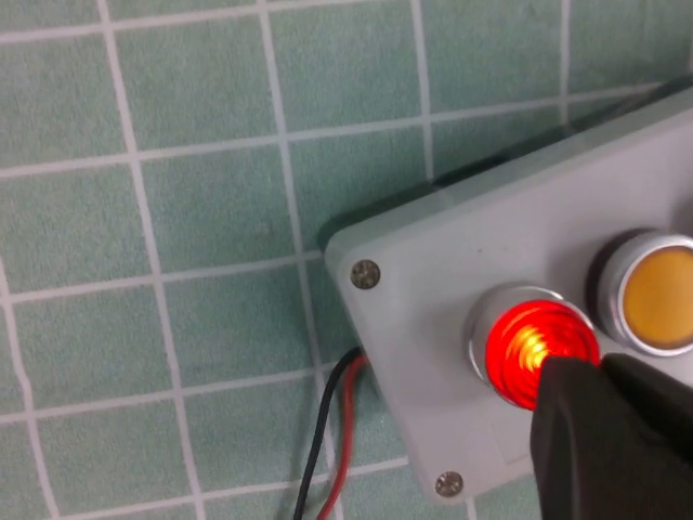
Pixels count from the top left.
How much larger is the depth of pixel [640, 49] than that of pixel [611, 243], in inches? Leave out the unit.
2.5

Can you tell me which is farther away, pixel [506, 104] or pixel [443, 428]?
pixel [506, 104]

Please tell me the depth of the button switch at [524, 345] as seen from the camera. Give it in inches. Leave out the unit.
5.5

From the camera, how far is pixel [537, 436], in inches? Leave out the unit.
4.6

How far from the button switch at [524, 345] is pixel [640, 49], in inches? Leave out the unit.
5.1

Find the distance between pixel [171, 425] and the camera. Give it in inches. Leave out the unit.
8.6

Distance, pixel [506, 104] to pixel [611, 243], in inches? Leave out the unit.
3.1

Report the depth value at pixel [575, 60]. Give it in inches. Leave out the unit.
8.4

